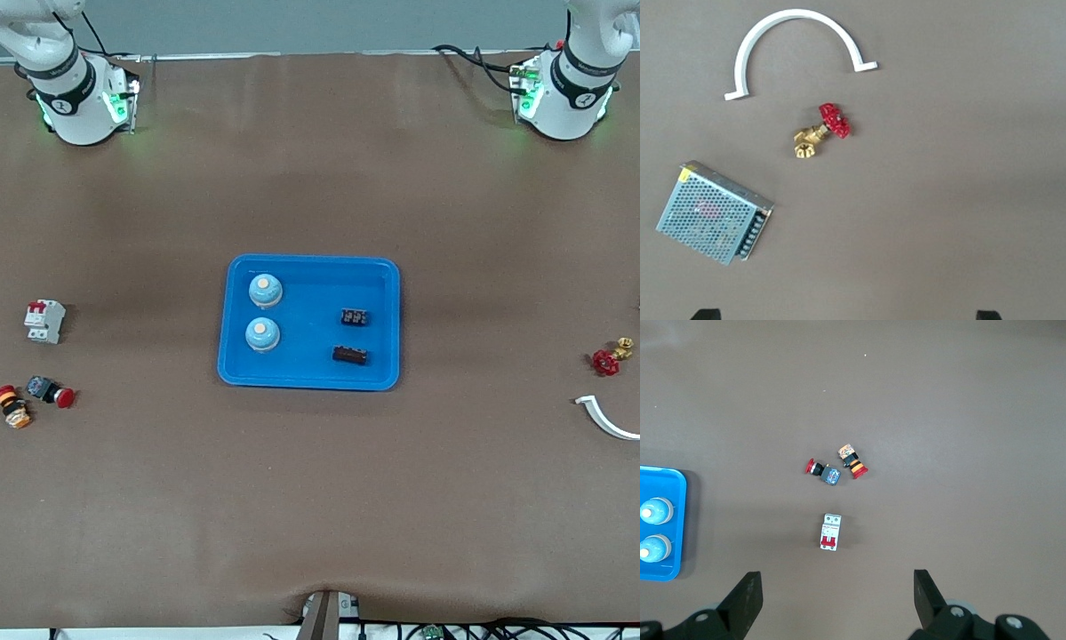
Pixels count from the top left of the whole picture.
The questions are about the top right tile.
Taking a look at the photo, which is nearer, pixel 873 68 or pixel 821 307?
pixel 873 68

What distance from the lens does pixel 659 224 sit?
607 mm

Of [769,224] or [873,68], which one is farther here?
[769,224]

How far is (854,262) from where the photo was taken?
2.045 feet

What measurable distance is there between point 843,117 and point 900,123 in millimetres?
78

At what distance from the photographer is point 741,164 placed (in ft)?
1.998

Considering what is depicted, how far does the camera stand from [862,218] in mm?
610

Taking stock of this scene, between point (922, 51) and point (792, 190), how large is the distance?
0.259 metres

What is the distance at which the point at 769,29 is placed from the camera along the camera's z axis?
1.873 ft

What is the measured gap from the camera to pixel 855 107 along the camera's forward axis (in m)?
0.581

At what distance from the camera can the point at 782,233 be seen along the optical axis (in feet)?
2.047

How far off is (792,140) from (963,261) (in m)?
0.298

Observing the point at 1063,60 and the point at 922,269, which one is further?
the point at 922,269

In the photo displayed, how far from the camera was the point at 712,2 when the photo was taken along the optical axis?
57.1 centimetres

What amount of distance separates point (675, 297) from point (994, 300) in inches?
18.79

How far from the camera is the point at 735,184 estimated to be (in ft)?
1.996

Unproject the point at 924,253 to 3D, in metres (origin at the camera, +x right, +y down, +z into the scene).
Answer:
(0.103, 0.135, 0.612)

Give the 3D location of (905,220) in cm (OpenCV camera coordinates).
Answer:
(7.5, 8.6, 60.5)

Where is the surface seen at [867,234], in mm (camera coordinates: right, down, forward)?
(22, 107, 614)

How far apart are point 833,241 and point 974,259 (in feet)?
0.671

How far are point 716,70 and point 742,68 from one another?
4.3 cm
